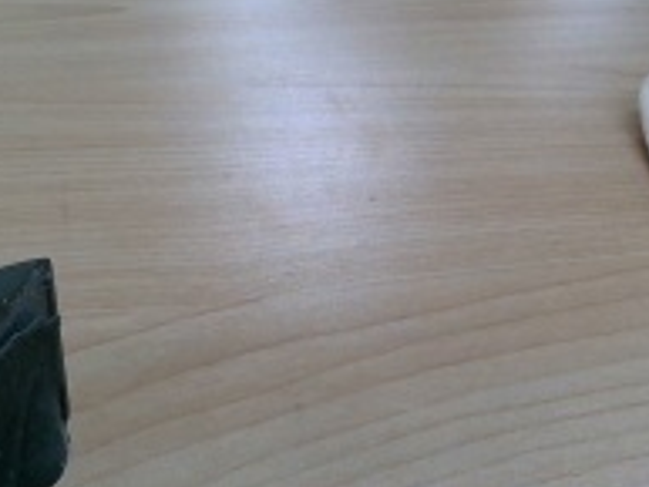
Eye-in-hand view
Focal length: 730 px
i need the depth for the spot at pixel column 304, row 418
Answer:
14.1 cm
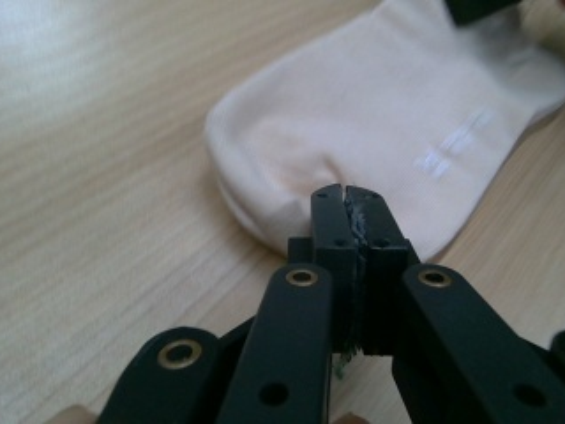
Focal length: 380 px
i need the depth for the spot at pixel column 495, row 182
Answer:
14.9 cm
